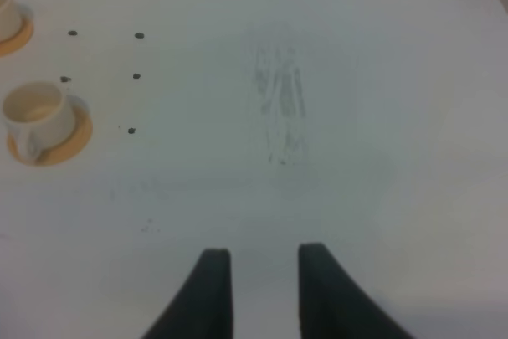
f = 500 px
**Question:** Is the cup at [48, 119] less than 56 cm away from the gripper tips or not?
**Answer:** yes

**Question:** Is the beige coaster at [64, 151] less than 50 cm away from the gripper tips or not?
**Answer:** yes

